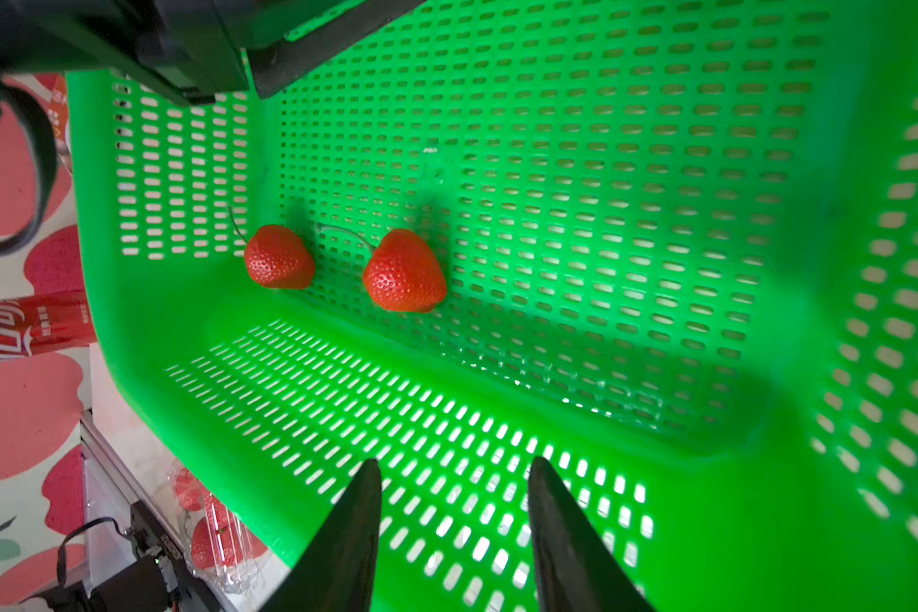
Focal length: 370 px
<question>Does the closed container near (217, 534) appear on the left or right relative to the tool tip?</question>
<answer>left</answer>
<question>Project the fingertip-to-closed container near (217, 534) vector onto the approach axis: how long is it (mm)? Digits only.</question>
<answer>124</answer>
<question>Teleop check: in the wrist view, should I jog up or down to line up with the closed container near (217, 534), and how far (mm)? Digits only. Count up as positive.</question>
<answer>-234</answer>
